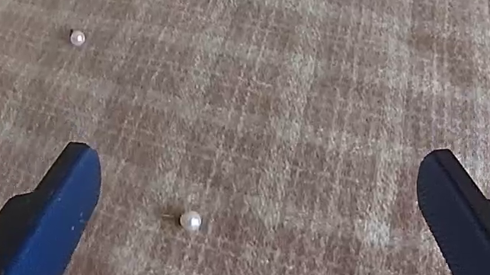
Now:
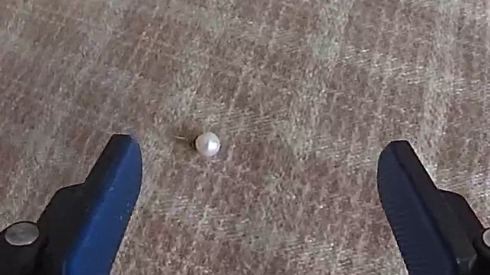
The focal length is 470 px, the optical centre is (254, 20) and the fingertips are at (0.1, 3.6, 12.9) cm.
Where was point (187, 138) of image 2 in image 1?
[172, 215]
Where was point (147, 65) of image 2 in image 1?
[131, 151]
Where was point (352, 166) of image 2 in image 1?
[315, 232]
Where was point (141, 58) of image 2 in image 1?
[125, 145]
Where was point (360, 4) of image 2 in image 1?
[317, 86]
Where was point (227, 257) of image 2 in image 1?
out of view
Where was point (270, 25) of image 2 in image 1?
[238, 110]
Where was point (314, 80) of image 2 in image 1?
[278, 159]
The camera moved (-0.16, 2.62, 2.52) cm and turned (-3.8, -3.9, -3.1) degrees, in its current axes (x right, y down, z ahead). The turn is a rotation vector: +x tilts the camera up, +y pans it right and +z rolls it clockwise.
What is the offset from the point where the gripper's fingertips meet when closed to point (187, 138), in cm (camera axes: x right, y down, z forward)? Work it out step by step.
In image 1: (172, 215)
Lens distortion: too large to triangulate
Depth ≈ 17.2 cm
Right of the camera ≈ -2.5 cm
Down from the camera ≈ 4.5 cm
Offset = (right, down, depth) - fingertips = (-2.5, 4.5, 17.2) - (0.1, 3.6, 12.9) = (-2.6, 0.9, 4.3) cm
Between the fingers? no
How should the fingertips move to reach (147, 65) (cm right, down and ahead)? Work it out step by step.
In image 1: (131, 151)
Lens distortion: too large to triangulate
Depth ≈ 19.2 cm
Right of the camera = (x - centre x) * depth / focal length = (147 - 254) * 19.2 / 470 = -4.4 cm
Down from the camera = (y - centre y) * depth / focal length = (65 - 20) * 19.2 / 470 = 1.8 cm
Offset = (right, down, depth) - fingertips = (-4.4, 1.8, 19.2) - (0.1, 3.6, 12.9) = (-4.5, -1.8, 6.3) cm
Between the fingers? no
